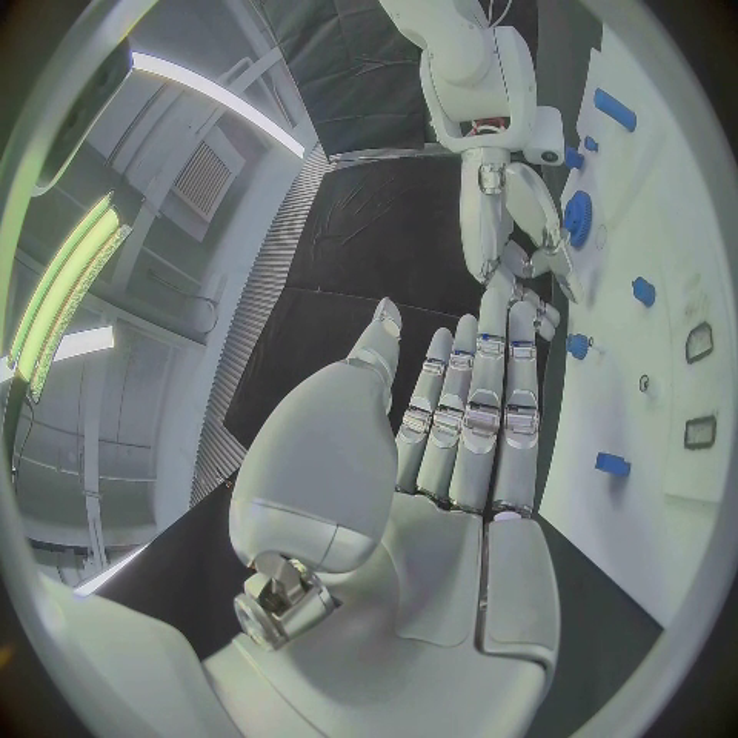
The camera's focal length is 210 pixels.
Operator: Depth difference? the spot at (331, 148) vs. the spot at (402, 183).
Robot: Looks like 17.1 centimeters.
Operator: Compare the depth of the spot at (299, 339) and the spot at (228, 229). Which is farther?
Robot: I'd go with the spot at (228, 229).
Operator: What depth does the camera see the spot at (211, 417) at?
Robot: That's 120.5 centimeters.
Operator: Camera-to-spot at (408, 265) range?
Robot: Looks like 79.3 centimeters.
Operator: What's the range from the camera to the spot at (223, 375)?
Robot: The camera is 122.4 centimeters from the spot at (223, 375).
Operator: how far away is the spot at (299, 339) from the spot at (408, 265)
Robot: Best guess: 55.7 centimeters.
